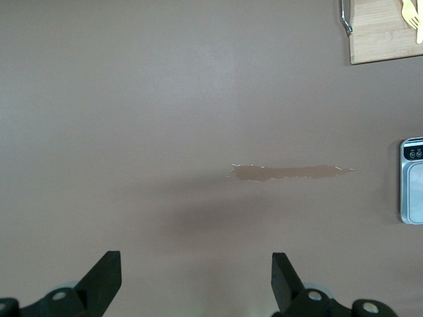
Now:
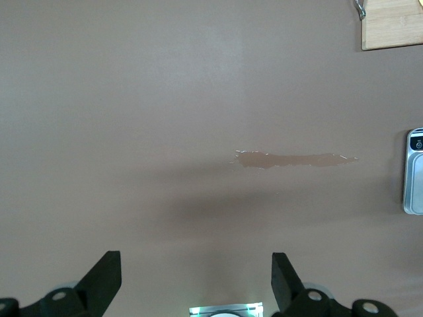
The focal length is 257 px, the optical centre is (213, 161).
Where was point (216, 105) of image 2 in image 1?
[211, 120]
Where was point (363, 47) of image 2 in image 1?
[352, 62]
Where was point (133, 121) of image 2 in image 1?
[130, 137]
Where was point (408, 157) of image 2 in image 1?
[403, 167]
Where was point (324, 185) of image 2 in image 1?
[321, 197]
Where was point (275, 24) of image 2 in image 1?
[266, 42]
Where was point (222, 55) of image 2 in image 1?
[215, 72]
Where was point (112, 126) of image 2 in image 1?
[110, 143]
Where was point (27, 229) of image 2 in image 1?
[28, 246]
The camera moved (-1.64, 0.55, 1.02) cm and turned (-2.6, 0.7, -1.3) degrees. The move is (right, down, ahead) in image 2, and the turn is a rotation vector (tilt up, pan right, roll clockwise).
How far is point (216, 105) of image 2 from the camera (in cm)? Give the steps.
Same point in image 1: (211, 120)
Lens distortion: small
Corrected for the turn = (211, 120) rotated by (2.6, -0.7, 1.3) degrees = (209, 108)
Parallax in x = 209 - 216 = -7 px, too small to triangulate
Estimated depth ≈ 56.1 cm
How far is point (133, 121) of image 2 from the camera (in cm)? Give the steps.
Same point in image 1: (130, 137)
Lens distortion: small
Corrected for the turn = (130, 137) rotated by (2.6, -0.7, 1.3) degrees = (127, 123)
Parallax in x = 127 - 133 = -6 px, too small to triangulate
Estimated depth ≈ 56.8 cm
